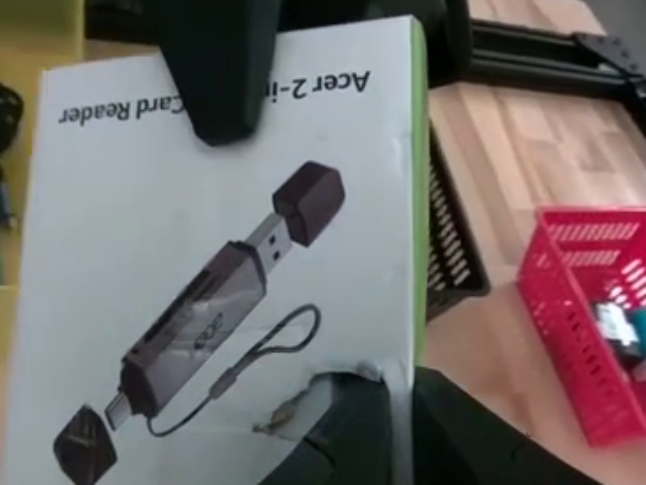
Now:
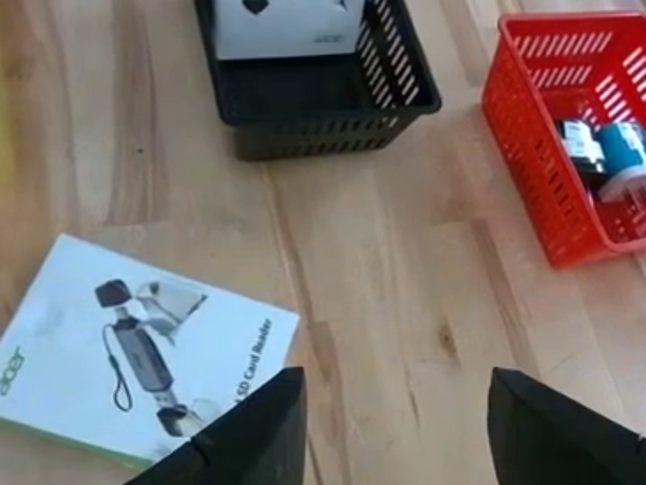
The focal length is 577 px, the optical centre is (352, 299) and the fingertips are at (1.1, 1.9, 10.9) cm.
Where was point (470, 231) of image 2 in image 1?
[510, 407]
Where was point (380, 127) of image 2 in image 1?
[429, 306]
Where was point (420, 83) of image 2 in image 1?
[471, 268]
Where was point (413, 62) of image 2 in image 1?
[465, 249]
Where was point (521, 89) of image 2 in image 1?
[558, 272]
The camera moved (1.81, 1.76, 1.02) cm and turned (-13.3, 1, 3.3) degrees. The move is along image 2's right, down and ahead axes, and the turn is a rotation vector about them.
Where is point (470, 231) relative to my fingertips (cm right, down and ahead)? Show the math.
Match in image 1: (510, 407)
Lens distortion: small
Corrected for the turn = (510, 407) rotated by (13.3, -1, -3.3) degrees = (499, 263)
Disparity in y = 263 - 231 = 32 px
Pixels from centre = 263 - 299 = -36 px
Depth = (focal length · move down - pixels from centre · move ahead) / disparity = (577 · 1.76 - (-36) · 1.02) / 32 = (1015.52 - (-36.72)) / 32 = 1052.24 / 32 = 32.9 cm
Right of the camera = (x - centre x) · depth / focal length = (470 - 352) · 32.9 / 577 = 6.7 cm
Down from the camera = (y - centre y) · depth / focal length = (231 - 299) · 32.9 / 577 = -3.9 cm
From the fingertips = (right, down, depth) - fingertips = (6.7, -3.9, 32.9) - (1.1, 1.9, 10.9) = (5.6, -5.8, 22.0) cm
Is that point where the fingertips would close? no
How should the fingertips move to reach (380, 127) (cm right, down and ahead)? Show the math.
Match in image 1: (429, 306)
Lens distortion: small
Corrected for the turn = (429, 306) rotated by (13.3, -1, -3.3) degrees = (417, 166)
Disparity in y = 166 - 127 = 39 px
Pixels from centre = 166 - 299 = -133 px
Depth = (focal length · move down - pixels from centre · move ahead) / disparity = (577 · 1.76 - (-133) · 1.02) / 39 = (1015.52 - (-135.66)) / 39 = 1151.18 / 39 = 29.5 cm
Right of the camera = (x - centre x) · depth / focal length = (380 - 352) · 29.5 / 577 = 1.4 cm
Down from the camera = (y - centre y) · depth / focal length = (127 - 299) · 29.5 / 577 = -8.8 cm
From the fingertips = (right, down, depth) - fingertips = (1.4, -8.8, 29.5) - (1.1, 1.9, 10.9) = (0.3, -10.7, 18.6) cm
Is that point where the fingertips would close? no
